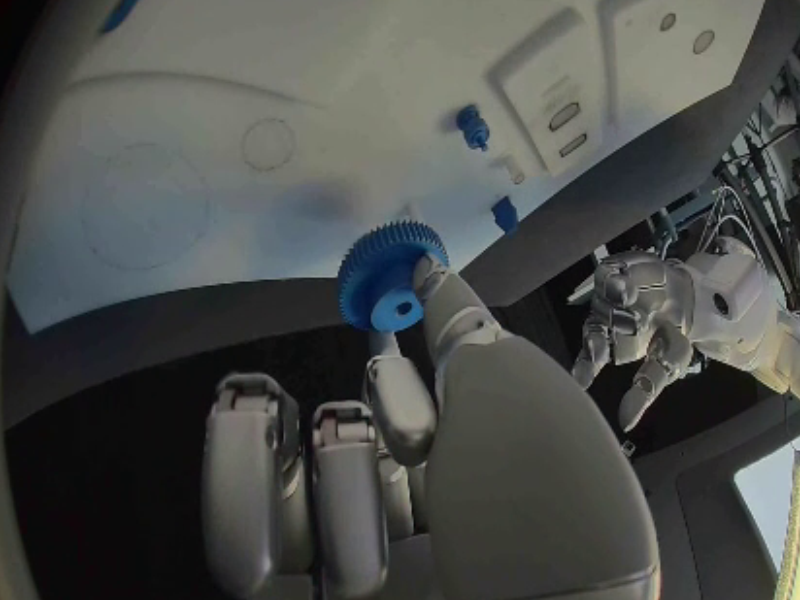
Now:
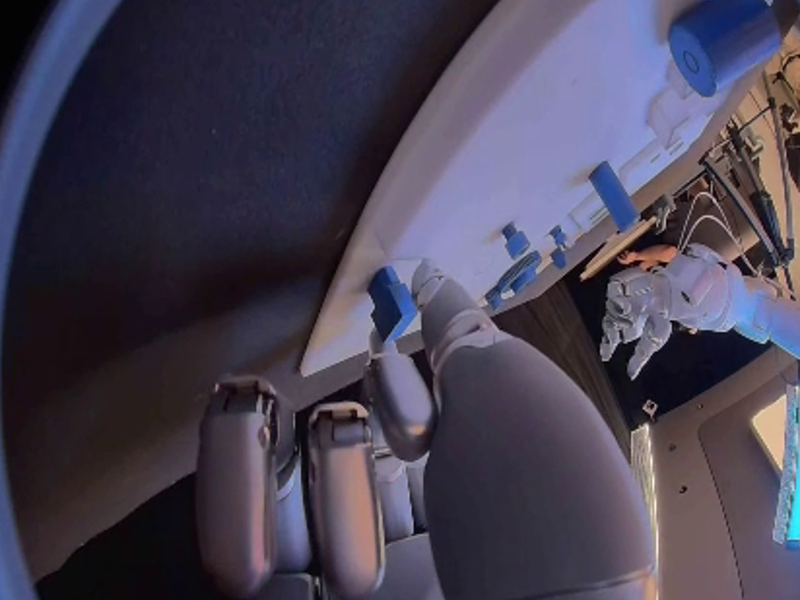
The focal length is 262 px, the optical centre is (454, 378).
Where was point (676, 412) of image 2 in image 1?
[654, 457]
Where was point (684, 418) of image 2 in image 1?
[662, 464]
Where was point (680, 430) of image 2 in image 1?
[657, 475]
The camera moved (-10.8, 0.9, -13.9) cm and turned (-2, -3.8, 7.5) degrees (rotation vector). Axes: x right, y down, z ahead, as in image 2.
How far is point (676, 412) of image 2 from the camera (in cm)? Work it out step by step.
Match in image 1: (654, 457)
Lens distortion: too large to triangulate
Depth: about 218.7 cm
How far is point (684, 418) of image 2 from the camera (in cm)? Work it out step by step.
Match in image 1: (662, 464)
Lens distortion: too large to triangulate
Depth: about 202.6 cm
